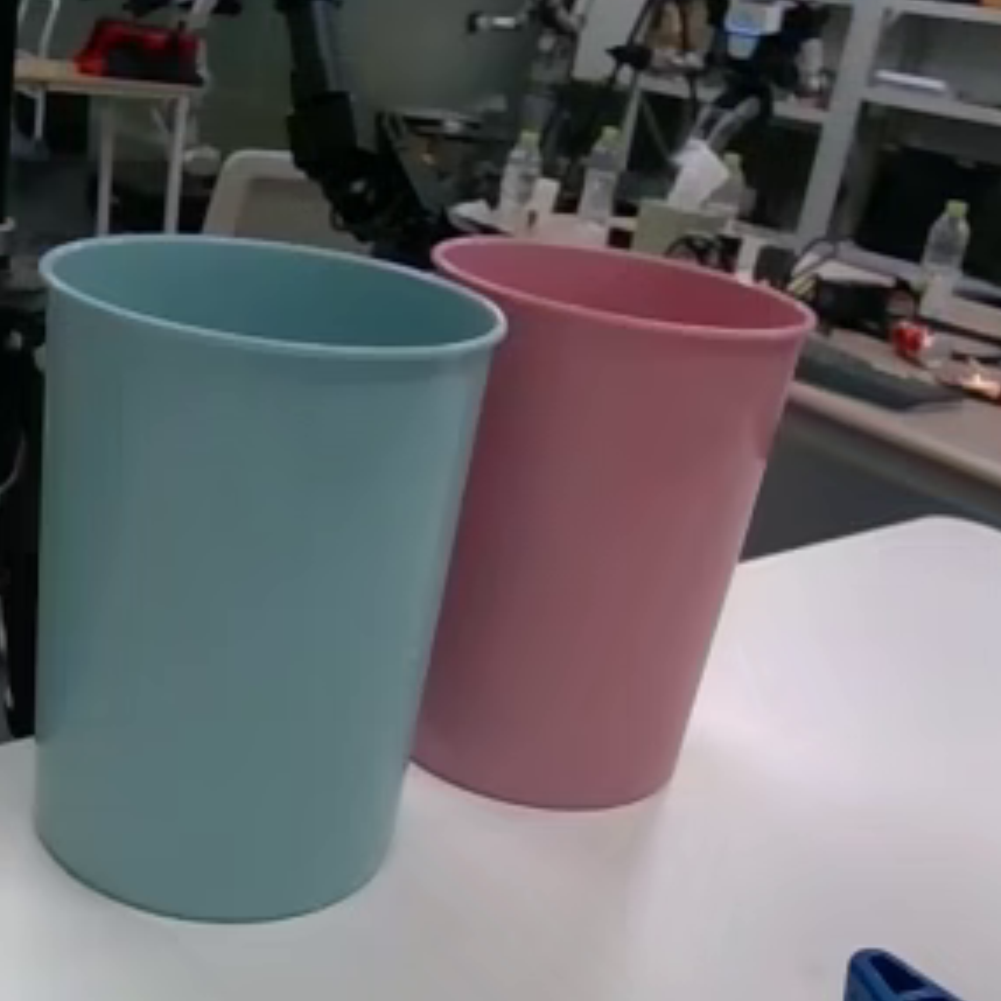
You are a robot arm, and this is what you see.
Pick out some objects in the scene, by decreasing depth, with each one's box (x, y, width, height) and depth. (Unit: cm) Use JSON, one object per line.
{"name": "clear plastic bottle", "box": [578, 126, 48, 105], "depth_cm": 297.5}
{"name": "clear plastic bottle", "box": [497, 130, 45, 104], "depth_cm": 259.9}
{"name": "clear plastic bottle", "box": [920, 200, 50, 112], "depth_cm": 246.2}
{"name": "white office chair", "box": [203, 150, 157, 102], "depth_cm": 193.7}
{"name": "black keyboard", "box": [794, 336, 168, 74], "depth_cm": 189.4}
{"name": "pink trash bin", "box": [416, 238, 396, 570], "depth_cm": 53.5}
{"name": "teal trash bin", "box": [35, 238, 469, 682], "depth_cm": 43.0}

